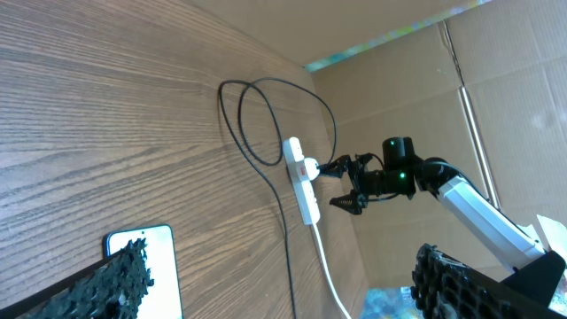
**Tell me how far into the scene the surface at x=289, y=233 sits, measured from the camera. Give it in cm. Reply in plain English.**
Roughly 59.4 cm.

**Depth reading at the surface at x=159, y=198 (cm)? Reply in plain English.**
33.8 cm or so.

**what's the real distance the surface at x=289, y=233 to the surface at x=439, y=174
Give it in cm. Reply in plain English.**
That's roughly 32.5 cm.

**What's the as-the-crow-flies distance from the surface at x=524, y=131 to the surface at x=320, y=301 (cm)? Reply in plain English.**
Roughly 74.7 cm.

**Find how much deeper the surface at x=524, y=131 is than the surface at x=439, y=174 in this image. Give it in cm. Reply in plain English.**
The surface at x=524, y=131 is 24.5 cm farther back.

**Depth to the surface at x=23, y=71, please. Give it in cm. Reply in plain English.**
I'd say 24.7 cm.

